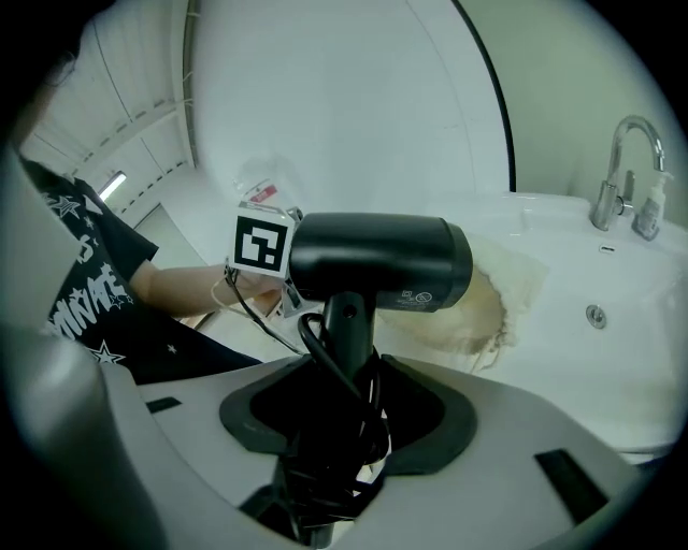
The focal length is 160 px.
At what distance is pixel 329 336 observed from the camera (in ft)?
0.320

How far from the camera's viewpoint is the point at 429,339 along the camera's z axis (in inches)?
8.54

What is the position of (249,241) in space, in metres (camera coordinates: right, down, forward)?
(-0.096, -0.034, 0.148)

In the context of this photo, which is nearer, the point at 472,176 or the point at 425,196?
the point at 472,176

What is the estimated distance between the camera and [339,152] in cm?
56.1

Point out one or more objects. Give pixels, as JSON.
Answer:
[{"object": "coiled black cord", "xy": [371, 425]}]

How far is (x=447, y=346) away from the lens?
19.9cm

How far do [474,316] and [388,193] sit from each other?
0.524 m

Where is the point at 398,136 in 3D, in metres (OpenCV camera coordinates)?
(0.161, -0.421, 0.394)

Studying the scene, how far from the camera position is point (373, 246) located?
3.91 inches

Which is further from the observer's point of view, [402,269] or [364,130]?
[364,130]

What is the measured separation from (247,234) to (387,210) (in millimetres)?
599

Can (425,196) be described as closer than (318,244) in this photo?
No

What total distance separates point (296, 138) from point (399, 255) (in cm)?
87.3

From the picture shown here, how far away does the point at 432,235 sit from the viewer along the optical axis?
0.323 ft

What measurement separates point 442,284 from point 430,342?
162 mm

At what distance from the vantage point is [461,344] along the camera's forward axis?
7.49 inches

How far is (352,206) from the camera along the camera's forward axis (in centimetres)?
74.4
